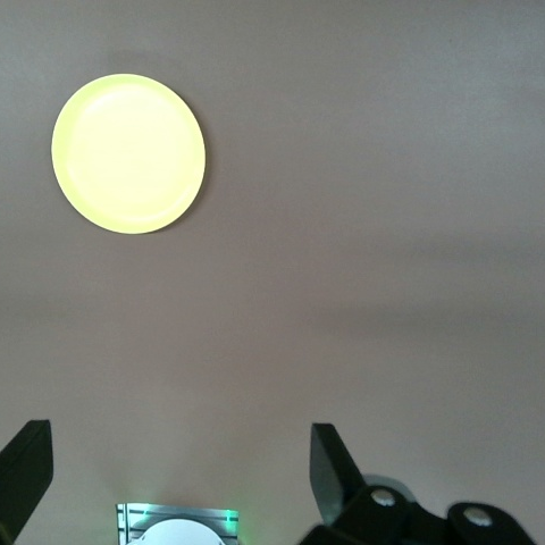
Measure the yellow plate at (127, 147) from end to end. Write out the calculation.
Actual span: about 18.6 cm
Edge pixels: (71, 97), (185, 210)
Apparent span = sqrt((185 - 71)^2 + (210 - 97)^2) = 161 px
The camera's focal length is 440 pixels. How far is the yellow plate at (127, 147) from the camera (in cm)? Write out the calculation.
Distance from the camera = focal length * actual span / apparent span = 440 * 18.6 / 161 = 50.8 cm
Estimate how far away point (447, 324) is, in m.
0.580
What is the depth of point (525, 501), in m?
0.655
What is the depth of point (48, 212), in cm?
56.8
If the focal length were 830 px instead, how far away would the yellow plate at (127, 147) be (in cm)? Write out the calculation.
Distance from the camera = focal length * actual span / apparent span = 830 * 18.6 / 161 = 95.9 cm
